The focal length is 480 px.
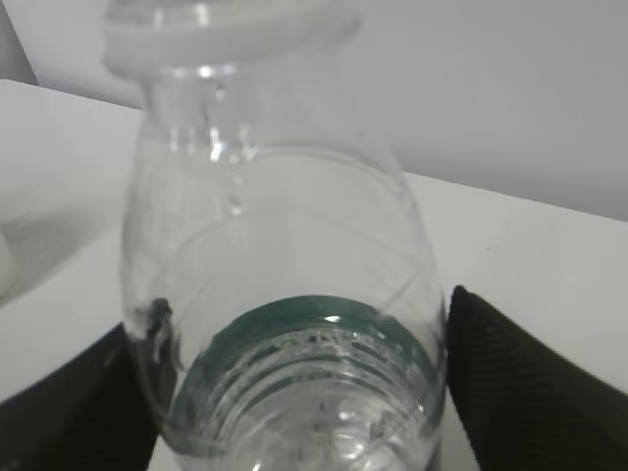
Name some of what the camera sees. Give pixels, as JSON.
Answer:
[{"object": "green label", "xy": [294, 315]}]

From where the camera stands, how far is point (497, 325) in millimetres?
99

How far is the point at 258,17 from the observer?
349 millimetres

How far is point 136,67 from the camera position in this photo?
44.7cm

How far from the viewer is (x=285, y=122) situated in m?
0.362

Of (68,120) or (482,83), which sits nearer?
(482,83)

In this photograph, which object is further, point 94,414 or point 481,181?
point 481,181

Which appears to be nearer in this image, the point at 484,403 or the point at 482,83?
the point at 484,403

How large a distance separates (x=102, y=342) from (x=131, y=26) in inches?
16.03

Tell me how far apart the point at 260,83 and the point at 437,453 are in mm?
285

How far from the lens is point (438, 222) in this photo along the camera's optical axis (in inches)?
11.08

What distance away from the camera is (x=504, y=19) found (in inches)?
10.16

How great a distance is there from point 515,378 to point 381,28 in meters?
0.260

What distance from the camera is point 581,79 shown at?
0.255 m

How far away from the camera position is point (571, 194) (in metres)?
0.293

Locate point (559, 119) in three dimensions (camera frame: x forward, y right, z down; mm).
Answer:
(272, 137, -55)

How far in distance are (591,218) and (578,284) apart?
0.054 m

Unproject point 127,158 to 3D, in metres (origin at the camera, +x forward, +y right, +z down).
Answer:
(0.399, -0.156, -0.049)
